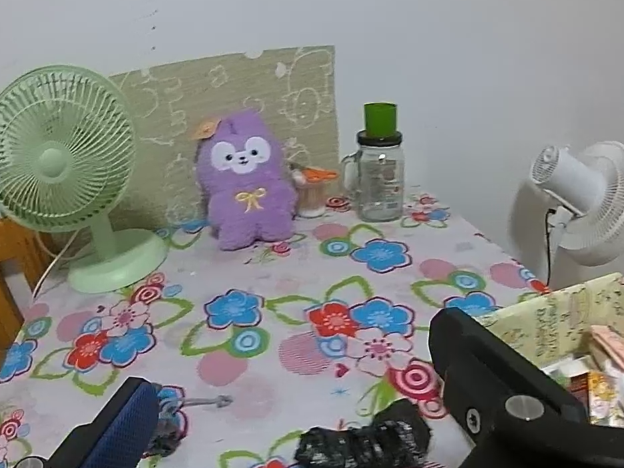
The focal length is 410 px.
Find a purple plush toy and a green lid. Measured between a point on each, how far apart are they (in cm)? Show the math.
Purple plush toy: at (245, 185), depth ≈ 59.5 cm
Green lid: at (379, 112), depth ≈ 59.0 cm
Gap across the image ≈ 22.9 cm
Depth gap = 59.5 - 59.0 = 0.5 cm
Straight-line distance = √(gap across the image² + depth gap²) = √(22.9² + 0.5²) = 22.9 cm
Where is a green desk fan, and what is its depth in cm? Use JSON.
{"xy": [56, 145], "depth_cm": 38.4}
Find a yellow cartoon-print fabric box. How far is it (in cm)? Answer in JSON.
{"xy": [546, 329], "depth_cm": 31.9}
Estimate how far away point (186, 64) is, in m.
0.588
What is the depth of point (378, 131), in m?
0.604
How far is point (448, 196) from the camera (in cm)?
86.0
